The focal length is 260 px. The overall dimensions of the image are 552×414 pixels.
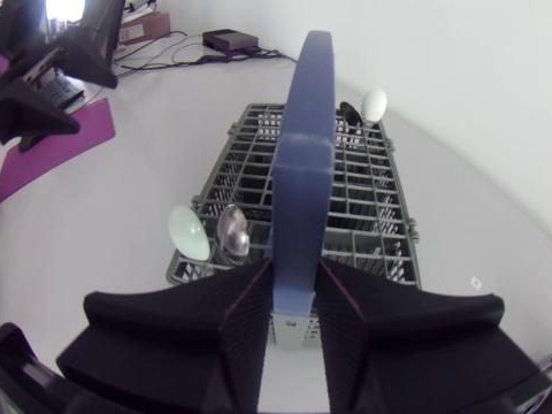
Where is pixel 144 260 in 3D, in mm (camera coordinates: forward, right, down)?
(273, -153, 63)

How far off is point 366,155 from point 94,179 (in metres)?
0.402

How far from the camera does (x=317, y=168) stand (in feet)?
0.206

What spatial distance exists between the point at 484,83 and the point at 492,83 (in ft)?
0.059

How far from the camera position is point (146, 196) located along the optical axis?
338 mm

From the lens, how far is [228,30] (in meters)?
0.846

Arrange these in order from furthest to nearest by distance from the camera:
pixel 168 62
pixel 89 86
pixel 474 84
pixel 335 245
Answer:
pixel 168 62 > pixel 89 86 > pixel 474 84 > pixel 335 245

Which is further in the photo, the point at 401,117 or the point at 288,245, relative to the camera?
the point at 401,117

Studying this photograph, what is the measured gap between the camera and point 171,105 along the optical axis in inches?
20.30

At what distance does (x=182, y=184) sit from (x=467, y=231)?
16.92 inches

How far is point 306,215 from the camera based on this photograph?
7.2 cm

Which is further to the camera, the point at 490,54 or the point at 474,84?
the point at 474,84

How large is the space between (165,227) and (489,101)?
594 mm

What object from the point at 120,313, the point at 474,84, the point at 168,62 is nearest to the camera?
the point at 120,313

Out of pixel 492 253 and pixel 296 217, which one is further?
pixel 492 253

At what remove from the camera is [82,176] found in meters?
0.358

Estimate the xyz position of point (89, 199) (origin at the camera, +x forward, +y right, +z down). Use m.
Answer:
(0.327, -0.288, -0.007)

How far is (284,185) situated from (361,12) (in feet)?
2.127

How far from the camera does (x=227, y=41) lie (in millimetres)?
727

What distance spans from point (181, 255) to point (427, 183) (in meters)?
0.395

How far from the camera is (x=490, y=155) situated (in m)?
0.396

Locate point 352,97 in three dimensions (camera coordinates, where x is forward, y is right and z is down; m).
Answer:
(0.580, 0.184, -0.269)

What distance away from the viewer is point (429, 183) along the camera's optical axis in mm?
386
